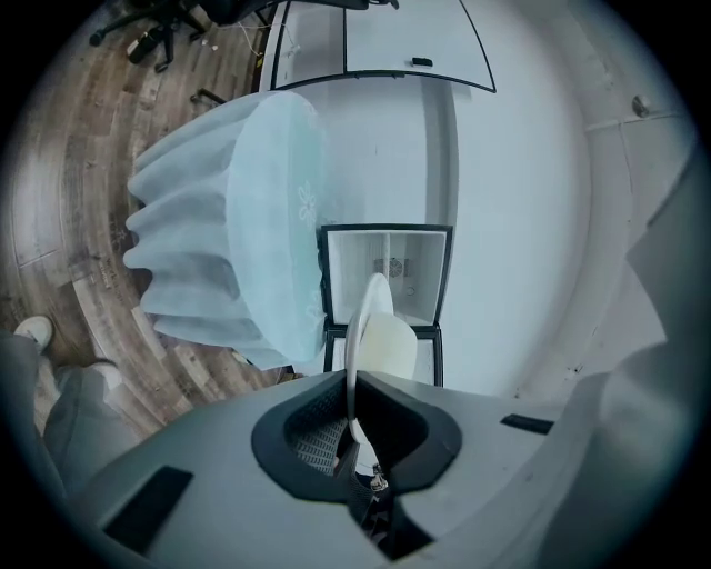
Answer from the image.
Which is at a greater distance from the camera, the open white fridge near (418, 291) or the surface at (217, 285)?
The more distant is the open white fridge near (418, 291).

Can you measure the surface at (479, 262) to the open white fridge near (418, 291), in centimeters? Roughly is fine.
roughly 60 centimeters

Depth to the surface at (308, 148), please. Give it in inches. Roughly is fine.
Around 17 inches.

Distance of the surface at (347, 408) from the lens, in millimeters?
About 97 millimeters from the camera.

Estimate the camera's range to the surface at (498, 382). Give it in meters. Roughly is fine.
Estimated at 1.46 meters.

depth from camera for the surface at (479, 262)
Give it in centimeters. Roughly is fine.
Estimated at 100 centimeters.

